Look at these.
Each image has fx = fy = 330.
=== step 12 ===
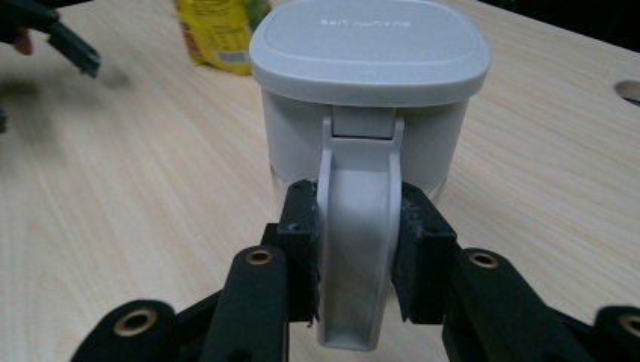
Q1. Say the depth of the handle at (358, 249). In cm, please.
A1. 9.1cm

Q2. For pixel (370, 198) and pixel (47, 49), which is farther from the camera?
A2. Pixel (47, 49)

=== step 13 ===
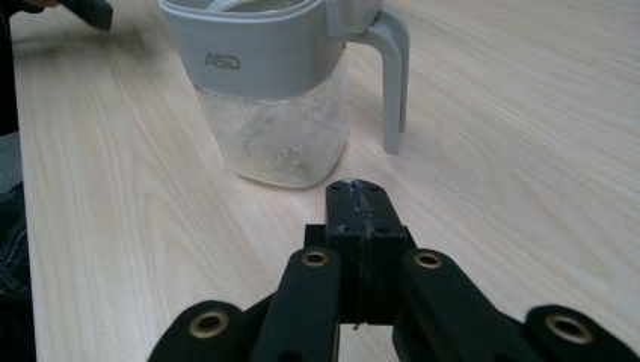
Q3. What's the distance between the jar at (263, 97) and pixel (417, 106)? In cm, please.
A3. 13.7cm

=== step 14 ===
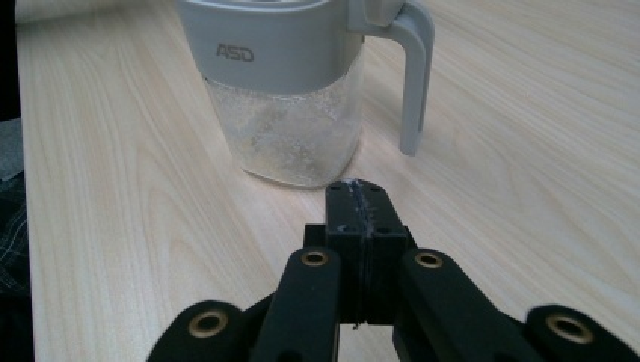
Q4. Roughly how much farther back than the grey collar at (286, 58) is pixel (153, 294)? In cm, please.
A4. 3.3cm

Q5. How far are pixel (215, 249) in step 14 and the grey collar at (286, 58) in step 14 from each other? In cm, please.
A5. 10.3cm

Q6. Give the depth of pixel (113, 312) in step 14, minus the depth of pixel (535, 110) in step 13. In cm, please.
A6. -7.7cm

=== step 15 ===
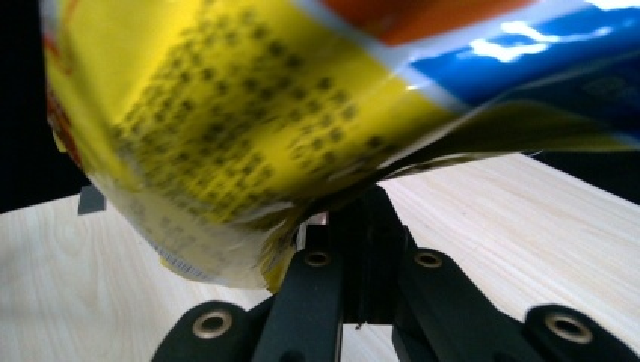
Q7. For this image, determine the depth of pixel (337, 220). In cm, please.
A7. 8.5cm

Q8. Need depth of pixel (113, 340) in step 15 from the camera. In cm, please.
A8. 20.7cm

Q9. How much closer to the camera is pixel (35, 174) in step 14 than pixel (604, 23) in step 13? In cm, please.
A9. 8.8cm

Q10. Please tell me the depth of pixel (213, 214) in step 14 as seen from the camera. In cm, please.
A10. 18.4cm

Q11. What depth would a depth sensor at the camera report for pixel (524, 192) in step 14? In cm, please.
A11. 18.2cm

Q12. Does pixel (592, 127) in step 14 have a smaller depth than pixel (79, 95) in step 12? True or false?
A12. True

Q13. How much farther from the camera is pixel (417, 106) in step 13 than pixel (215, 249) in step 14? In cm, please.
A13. 7.0cm

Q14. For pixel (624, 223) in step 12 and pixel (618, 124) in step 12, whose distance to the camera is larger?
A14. Pixel (618, 124) in step 12

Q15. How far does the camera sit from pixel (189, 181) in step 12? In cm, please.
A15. 22.1cm

